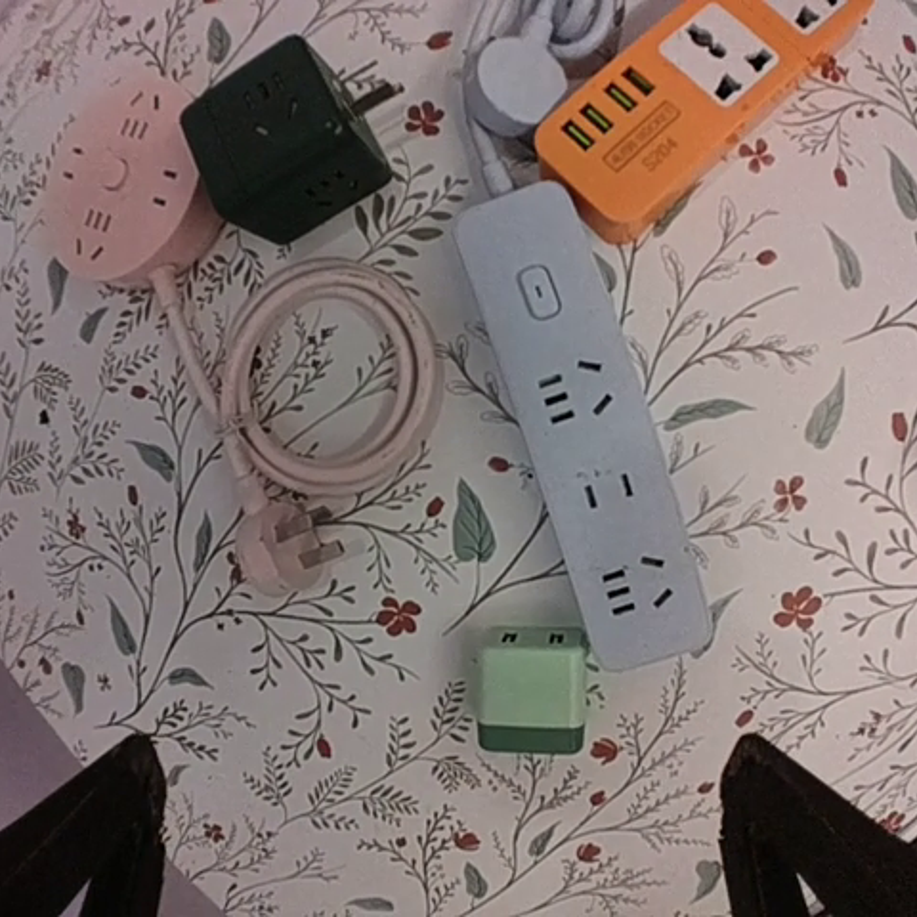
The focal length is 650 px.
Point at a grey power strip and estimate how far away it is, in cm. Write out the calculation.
Position in the image: (526, 249)
Opposite edges: (528, 446), (646, 406)
Apparent span = sqrt((646 - 528)**2 + (446 - 406)**2) = 125 px
Physical span ~ 4.2 cm
Distance from the camera = focal length * physical span / apparent span = 650 * 4.2 / 125 = 21.8 cm
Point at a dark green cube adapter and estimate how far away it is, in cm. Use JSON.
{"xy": [287, 153], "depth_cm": 20.5}
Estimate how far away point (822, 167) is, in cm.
21.1
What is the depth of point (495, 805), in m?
0.261
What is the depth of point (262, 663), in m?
0.283
